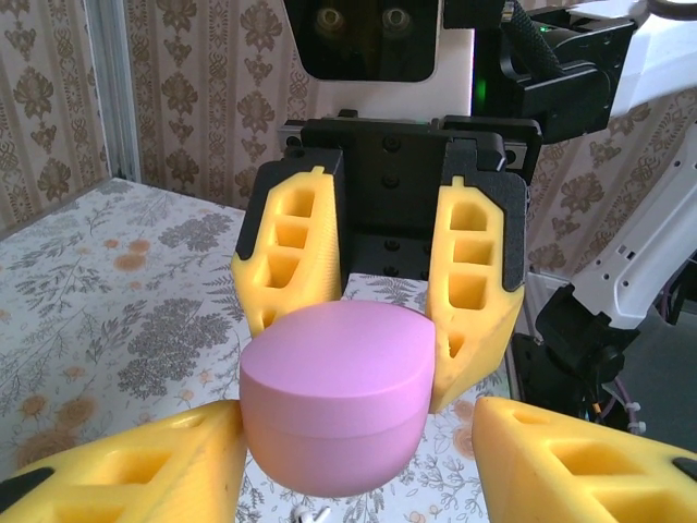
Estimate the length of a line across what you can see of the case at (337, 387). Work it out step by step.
Real size ≈ 4.4 cm
Edge pixels: (337, 301), (337, 496)
Size in the image = 496 − 301 = 195 px
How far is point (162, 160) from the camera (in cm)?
81.8
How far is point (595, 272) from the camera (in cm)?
42.1
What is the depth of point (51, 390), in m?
0.410
